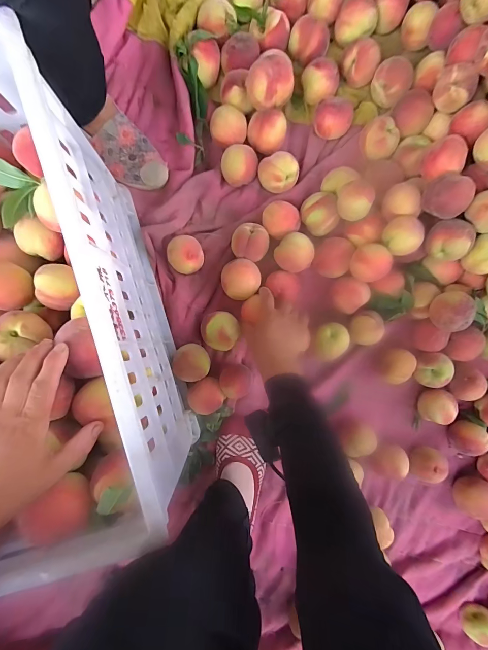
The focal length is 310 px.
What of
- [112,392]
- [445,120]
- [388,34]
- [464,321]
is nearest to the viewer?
[112,392]

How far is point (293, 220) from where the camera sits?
0.547m

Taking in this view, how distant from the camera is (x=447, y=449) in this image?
0.588m

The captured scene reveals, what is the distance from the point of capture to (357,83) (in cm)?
59.0

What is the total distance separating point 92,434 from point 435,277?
0.580 metres

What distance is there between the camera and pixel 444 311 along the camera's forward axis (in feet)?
1.654

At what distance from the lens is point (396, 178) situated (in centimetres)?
57.4

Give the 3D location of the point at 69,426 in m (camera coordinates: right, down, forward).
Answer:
(-0.191, 0.113, 0.332)

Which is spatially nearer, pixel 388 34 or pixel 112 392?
pixel 112 392

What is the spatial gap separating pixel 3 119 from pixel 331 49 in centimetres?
55.8

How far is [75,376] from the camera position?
31.8cm

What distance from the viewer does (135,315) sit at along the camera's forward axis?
0.434 metres

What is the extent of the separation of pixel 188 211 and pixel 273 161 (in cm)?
16.8

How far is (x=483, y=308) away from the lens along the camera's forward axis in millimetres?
548

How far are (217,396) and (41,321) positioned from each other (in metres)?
0.283

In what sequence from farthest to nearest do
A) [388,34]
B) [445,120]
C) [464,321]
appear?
[388,34]
[445,120]
[464,321]

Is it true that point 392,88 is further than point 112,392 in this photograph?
Yes

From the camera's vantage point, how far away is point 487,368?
0.591m

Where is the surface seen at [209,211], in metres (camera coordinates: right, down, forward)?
(-0.064, -0.205, 0.598)

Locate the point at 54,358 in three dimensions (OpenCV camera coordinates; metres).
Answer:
(-0.181, 0.034, 0.296)

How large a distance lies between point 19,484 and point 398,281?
0.583 metres

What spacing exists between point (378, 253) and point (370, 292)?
66 mm
